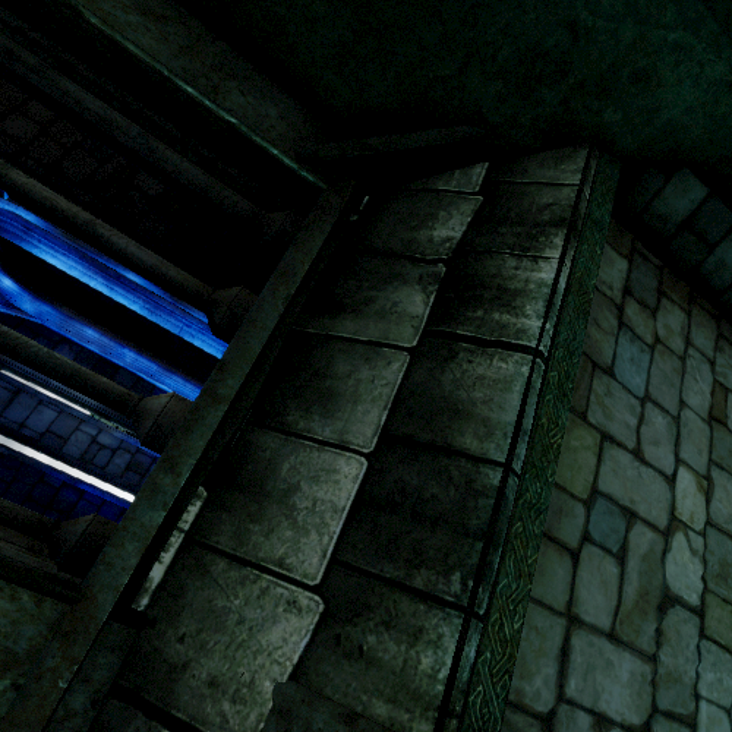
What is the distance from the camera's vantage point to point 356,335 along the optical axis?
8.53 ft

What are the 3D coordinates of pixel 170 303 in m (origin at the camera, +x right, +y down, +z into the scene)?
(-2.24, -0.69, 5.46)

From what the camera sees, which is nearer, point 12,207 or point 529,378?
point 529,378

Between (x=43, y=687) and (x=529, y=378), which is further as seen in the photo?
(x=529, y=378)

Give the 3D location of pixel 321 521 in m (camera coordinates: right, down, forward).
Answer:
(-0.20, 0.70, 2.02)

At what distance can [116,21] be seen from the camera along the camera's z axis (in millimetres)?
2858

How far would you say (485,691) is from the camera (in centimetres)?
166

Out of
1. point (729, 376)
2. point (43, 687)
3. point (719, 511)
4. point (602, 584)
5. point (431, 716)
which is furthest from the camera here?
point (729, 376)

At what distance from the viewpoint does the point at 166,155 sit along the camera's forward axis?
3163 millimetres

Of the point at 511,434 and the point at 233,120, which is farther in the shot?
the point at 233,120

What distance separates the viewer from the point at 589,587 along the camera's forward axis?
2.29m

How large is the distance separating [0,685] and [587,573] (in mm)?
2594

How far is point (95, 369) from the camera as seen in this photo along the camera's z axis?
811 centimetres

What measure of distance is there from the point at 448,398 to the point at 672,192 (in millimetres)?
2471

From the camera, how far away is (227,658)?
1777mm

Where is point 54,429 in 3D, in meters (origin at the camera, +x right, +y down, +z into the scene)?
(-5.04, 1.07, 7.56)

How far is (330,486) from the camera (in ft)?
6.93

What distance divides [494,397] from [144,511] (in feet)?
5.52

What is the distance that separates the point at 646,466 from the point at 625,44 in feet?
7.69

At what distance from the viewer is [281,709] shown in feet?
5.38

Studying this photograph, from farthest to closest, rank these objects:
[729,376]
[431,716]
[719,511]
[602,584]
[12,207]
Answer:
[12,207], [729,376], [719,511], [602,584], [431,716]

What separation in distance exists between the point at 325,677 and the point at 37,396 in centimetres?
788

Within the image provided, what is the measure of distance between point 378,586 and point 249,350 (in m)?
1.36
